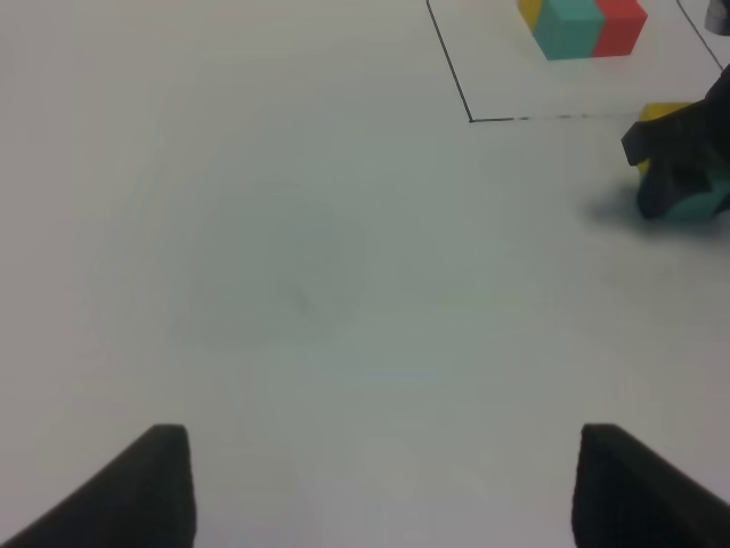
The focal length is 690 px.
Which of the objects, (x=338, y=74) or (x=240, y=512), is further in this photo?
(x=338, y=74)

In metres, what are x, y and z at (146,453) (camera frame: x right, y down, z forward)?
(-0.034, 0.026, 0.105)

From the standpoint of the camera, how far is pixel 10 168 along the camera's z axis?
45.7 centimetres

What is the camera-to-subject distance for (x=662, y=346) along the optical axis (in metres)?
0.419

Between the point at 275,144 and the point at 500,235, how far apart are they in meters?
0.172

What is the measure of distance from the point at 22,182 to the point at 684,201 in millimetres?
430

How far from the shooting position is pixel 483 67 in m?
0.571

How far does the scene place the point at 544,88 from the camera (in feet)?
1.845

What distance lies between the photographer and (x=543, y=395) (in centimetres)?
39.1

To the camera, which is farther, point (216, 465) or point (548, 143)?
point (548, 143)

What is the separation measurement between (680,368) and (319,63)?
0.348 meters

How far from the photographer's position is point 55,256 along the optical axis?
0.418m

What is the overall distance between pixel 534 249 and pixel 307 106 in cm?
20.1

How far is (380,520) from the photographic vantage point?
1.117ft

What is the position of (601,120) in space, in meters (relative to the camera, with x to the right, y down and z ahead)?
(0.180, -0.123, 0.545)

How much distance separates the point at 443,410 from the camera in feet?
1.245

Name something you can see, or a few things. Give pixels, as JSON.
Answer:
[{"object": "yellow block", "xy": [662, 112]}]

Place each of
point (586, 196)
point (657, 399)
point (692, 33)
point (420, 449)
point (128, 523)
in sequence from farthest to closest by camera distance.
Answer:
1. point (692, 33)
2. point (586, 196)
3. point (657, 399)
4. point (420, 449)
5. point (128, 523)
